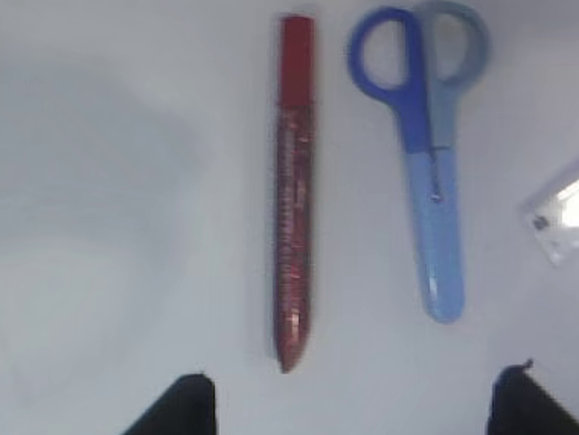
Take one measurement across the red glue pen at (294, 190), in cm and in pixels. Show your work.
Physical span: about 12.9 cm
Edges: (291, 370), (297, 16)
Span in pixels = sqrt((297 - 291)^2 + (370 - 16)^2) = 354 px
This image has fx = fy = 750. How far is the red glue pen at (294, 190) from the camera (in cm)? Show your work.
Distance from the camera = focal length * physical span / span in pixels = 750 * 12.9 / 354 = 27.3 cm
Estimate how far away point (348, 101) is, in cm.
28.4
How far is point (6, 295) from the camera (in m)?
0.272
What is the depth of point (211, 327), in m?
0.283
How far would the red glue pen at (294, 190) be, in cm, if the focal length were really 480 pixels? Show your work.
Distance from the camera = focal length * physical span / span in pixels = 480 * 12.9 / 354 = 17.5 cm
